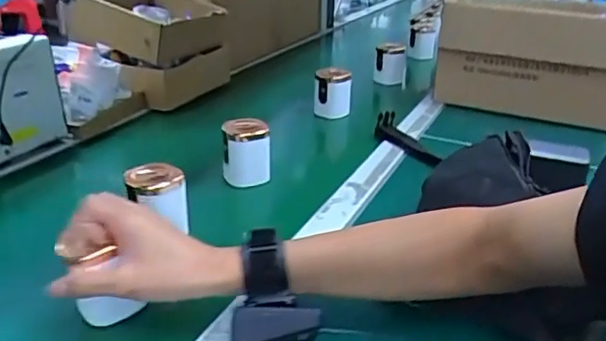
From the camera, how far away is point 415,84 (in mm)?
1359

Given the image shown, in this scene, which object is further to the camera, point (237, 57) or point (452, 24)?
point (237, 57)

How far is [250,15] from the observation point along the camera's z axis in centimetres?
119.7

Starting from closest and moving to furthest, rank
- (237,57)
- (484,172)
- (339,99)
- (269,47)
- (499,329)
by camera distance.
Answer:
(499,329), (484,172), (339,99), (237,57), (269,47)

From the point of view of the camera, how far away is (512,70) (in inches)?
37.70

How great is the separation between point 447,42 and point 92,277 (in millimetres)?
805

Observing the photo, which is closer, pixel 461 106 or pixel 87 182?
pixel 87 182

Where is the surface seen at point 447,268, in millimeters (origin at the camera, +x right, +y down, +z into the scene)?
(115, 78, 450)

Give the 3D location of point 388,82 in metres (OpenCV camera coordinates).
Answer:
(0.176, -0.181, 1.171)

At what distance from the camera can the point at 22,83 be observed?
722mm

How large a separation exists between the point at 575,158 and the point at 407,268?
14.69 inches

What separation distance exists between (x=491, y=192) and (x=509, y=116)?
16.56 inches

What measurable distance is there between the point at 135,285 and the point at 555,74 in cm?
77.7

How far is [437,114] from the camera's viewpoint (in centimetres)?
98.9

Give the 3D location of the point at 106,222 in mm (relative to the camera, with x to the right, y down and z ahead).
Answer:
(-157, 41, 454)

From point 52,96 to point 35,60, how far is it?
5.5 centimetres

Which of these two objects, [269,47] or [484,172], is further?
[269,47]

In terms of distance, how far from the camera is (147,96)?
0.951 meters

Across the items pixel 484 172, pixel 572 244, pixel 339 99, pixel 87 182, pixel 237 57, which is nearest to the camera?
pixel 572 244

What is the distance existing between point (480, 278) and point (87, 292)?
308 millimetres

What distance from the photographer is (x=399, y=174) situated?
2.469 feet

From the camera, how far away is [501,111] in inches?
38.86

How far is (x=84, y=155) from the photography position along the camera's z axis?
0.825 metres
